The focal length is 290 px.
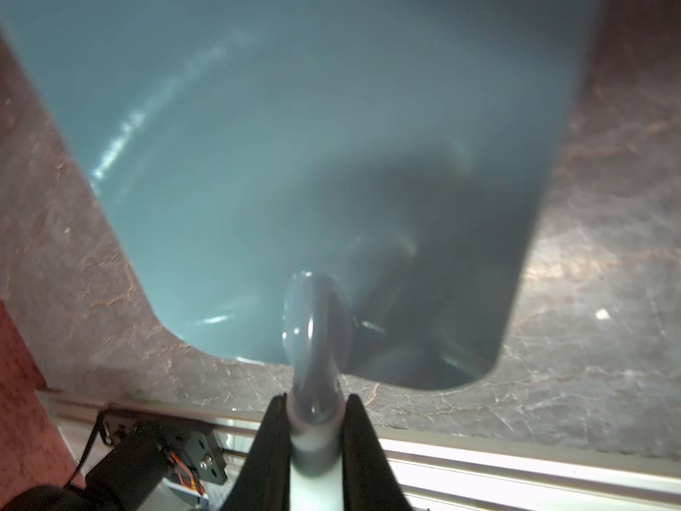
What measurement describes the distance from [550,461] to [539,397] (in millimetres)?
42

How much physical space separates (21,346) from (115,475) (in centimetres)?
36.0

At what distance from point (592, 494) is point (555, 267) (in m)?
0.131

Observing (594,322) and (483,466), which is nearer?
(594,322)

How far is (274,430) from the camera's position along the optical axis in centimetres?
7.7

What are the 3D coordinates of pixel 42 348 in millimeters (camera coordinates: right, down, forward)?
(-434, 126, 379)

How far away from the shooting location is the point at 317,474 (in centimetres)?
7.8

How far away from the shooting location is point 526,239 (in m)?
0.147

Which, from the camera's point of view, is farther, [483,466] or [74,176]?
[74,176]

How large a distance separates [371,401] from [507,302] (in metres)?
0.111

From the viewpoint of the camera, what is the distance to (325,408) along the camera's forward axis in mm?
80

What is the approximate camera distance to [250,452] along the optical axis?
70mm

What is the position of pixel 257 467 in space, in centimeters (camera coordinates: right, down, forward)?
(-1.9, 4.5, 6.5)

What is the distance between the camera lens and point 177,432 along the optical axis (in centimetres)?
29.6

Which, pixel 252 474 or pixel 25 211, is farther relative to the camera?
pixel 25 211

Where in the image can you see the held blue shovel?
(310, 155)

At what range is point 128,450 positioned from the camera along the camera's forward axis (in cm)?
29.1

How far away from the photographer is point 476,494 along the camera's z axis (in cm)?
20.6
